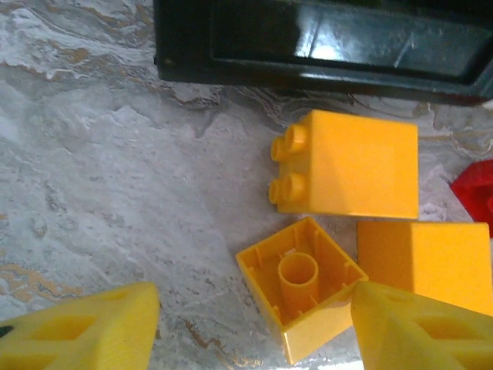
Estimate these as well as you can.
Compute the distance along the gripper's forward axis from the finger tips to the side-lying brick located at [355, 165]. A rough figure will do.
2cm

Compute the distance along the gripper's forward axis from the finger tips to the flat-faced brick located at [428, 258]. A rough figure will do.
1cm

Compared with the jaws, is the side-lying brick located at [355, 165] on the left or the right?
Right

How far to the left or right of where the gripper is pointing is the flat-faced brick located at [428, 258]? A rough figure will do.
6cm to the right

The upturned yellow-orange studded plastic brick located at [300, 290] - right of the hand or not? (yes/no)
Yes

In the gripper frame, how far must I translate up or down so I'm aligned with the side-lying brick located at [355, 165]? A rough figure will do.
4cm up

